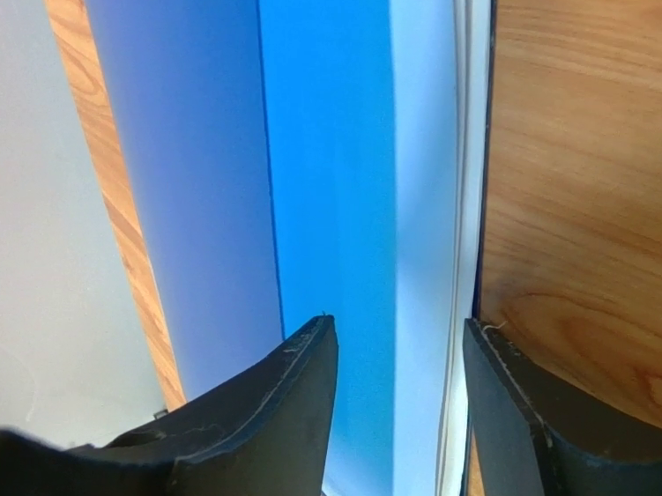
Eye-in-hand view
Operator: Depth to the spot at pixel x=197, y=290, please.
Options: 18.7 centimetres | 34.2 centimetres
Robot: 34.2 centimetres
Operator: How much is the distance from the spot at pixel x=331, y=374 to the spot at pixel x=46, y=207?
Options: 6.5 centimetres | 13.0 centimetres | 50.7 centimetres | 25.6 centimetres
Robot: 50.7 centimetres
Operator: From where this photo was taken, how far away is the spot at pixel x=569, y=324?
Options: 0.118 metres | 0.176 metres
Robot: 0.118 metres
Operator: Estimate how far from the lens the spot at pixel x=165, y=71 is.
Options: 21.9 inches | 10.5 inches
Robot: 10.5 inches
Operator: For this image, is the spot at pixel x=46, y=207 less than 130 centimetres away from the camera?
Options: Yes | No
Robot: Yes
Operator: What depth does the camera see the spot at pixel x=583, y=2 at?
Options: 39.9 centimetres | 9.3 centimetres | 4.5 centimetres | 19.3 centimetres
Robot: 9.3 centimetres
